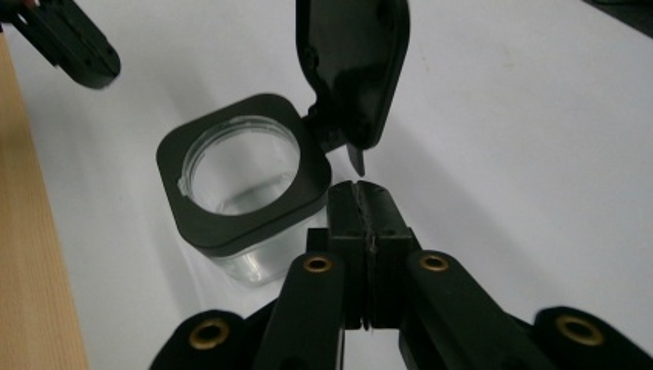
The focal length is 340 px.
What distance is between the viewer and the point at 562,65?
0.976 feet

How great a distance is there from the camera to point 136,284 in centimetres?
22.1

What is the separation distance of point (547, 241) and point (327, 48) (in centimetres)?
19.3

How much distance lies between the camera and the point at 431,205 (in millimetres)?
238

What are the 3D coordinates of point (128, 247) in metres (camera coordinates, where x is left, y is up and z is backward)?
(0.138, -0.044, -0.233)

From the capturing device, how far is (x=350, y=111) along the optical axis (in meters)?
0.147

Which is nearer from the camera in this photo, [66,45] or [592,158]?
[66,45]

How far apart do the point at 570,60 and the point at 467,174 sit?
0.538 feet

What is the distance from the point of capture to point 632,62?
296mm

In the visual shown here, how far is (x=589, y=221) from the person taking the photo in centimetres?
22.8

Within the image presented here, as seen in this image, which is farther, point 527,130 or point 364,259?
point 527,130

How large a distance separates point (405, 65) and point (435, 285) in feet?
0.907

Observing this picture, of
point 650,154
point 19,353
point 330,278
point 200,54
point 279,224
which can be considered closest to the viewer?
point 330,278

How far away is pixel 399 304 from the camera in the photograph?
0.076m

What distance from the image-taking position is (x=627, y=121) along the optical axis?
0.267 m

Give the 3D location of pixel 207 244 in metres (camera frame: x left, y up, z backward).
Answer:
(0.050, -0.025, -0.141)

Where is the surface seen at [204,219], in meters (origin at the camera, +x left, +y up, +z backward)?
(0.054, -0.015, -0.147)

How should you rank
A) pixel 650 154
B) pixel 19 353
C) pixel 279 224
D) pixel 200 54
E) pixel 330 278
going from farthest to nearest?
pixel 200 54
pixel 650 154
pixel 19 353
pixel 279 224
pixel 330 278

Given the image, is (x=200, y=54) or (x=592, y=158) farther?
(x=200, y=54)

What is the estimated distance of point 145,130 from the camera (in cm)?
28.1

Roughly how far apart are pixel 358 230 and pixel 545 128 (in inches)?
10.16

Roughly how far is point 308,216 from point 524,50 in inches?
11.07
